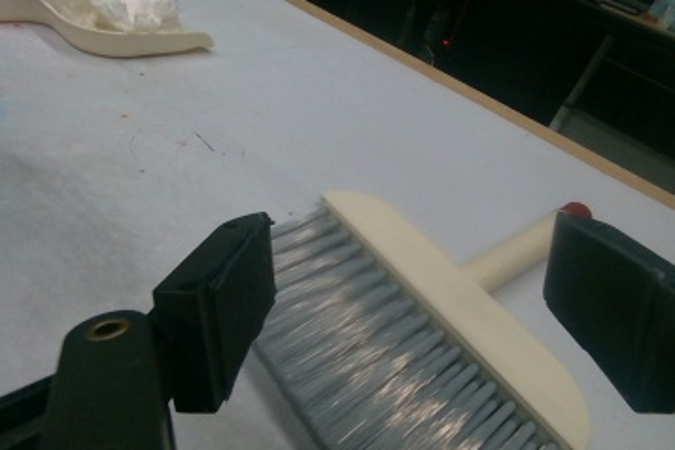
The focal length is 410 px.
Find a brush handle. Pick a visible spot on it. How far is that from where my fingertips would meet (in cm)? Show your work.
Where the fingertips would meet: at (409, 250), depth ≈ 11.2 cm
Brush handle: at (520, 250), depth ≈ 26.1 cm
Ahead = object depth - fingertip depth = 26.1 - 11.2 = 14.9 cm
Right of the fingertips ≈ 8.3 cm
Down from the fingertips ≈ 0.9 cm
Straight-line distance = √(ahead² + right² + down²) = √(14.9² + 8.3² + 0.9²) = 17.1 cm
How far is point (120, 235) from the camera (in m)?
0.19
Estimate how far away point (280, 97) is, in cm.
33.3
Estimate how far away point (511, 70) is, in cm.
170.1
